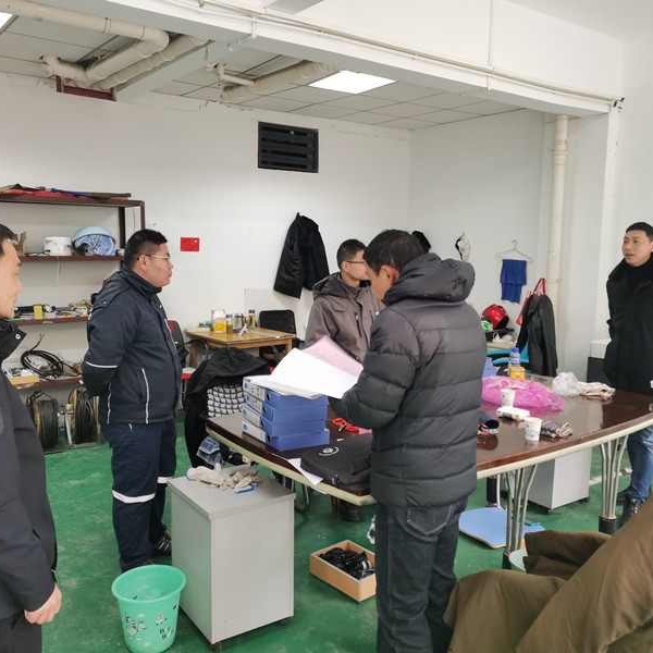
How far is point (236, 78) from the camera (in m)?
5.335
